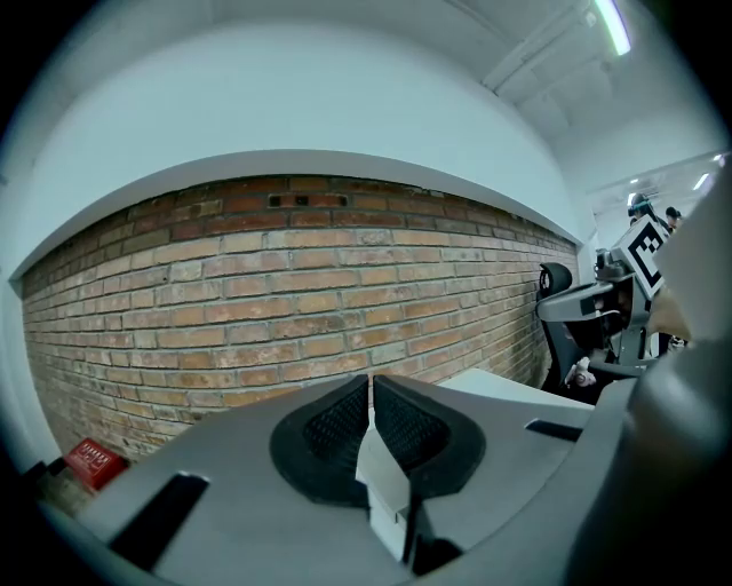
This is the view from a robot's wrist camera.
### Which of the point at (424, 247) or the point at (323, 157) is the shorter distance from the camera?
The point at (323, 157).

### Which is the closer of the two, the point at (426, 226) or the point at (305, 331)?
The point at (305, 331).

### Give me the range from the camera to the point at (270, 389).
0.375 m.

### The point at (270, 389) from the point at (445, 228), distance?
0.743 m.

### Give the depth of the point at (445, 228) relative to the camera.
0.573 m.

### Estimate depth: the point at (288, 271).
0.410 m.

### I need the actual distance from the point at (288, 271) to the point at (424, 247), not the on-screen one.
0.417 m.

